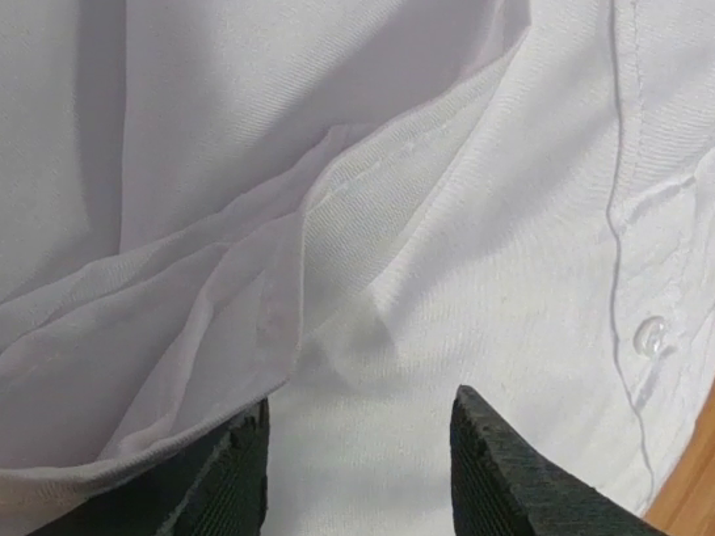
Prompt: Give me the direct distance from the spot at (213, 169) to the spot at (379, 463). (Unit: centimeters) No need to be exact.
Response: 7

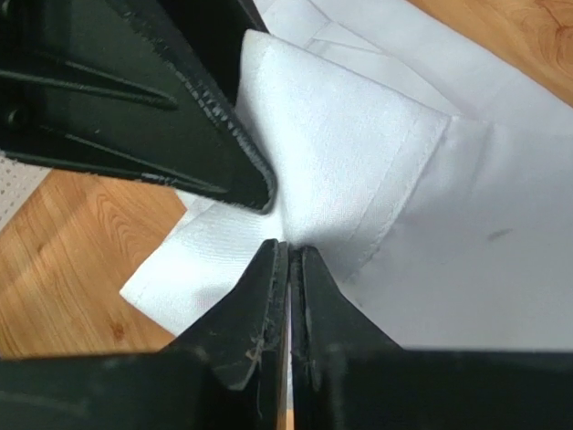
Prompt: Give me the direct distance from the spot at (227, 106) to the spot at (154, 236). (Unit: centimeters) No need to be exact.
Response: 40

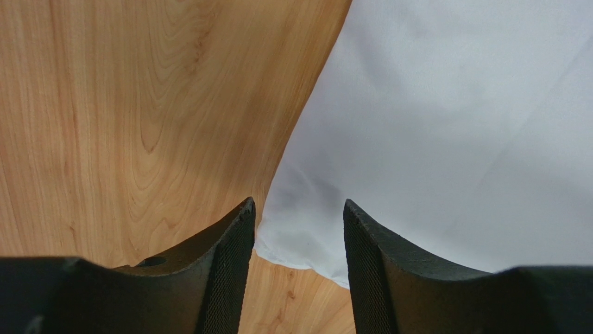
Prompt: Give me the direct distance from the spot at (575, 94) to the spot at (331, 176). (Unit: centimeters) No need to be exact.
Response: 11

